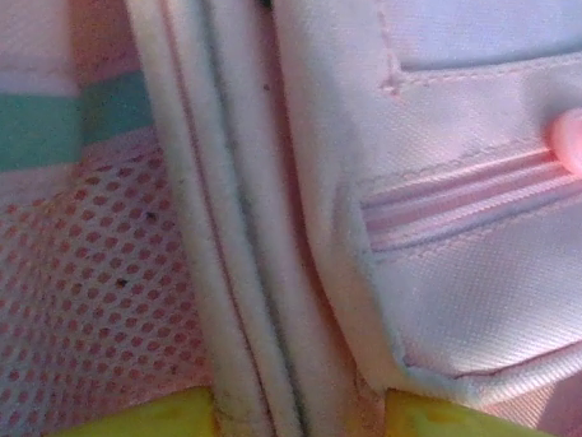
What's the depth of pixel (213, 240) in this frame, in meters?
0.078 m
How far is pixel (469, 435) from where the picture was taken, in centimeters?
7.0 cm
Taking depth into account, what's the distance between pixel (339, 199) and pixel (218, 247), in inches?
0.8 in
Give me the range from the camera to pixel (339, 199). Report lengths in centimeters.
8.0 cm
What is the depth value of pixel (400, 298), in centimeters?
8.2 cm
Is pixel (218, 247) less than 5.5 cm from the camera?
no
